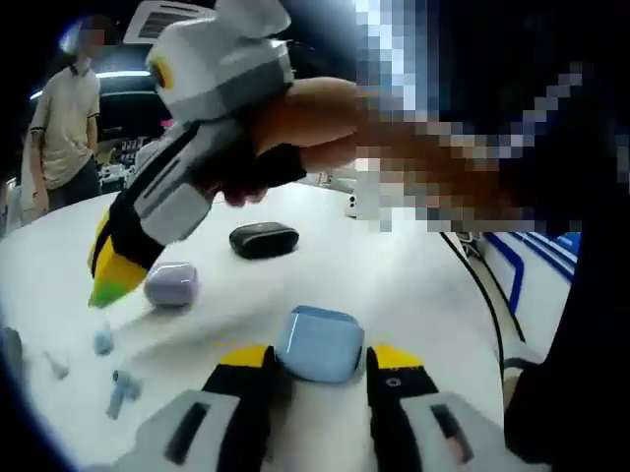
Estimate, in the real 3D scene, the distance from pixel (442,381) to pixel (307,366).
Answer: around 0.100 meters
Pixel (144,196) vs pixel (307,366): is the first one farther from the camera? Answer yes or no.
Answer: no
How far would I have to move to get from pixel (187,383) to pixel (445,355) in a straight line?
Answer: around 0.187 meters
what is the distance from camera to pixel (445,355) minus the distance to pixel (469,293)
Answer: around -0.098 meters
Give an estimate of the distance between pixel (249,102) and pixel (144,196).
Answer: around 0.070 meters
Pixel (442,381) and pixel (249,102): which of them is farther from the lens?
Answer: pixel (442,381)
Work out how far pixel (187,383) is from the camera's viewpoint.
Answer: around 0.084 meters
